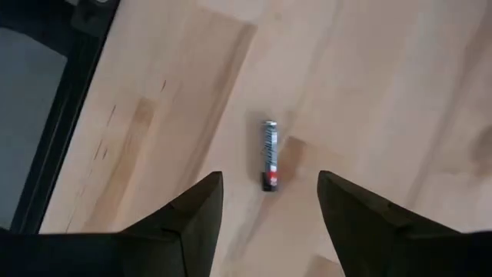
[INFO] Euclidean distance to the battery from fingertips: 4.7 cm
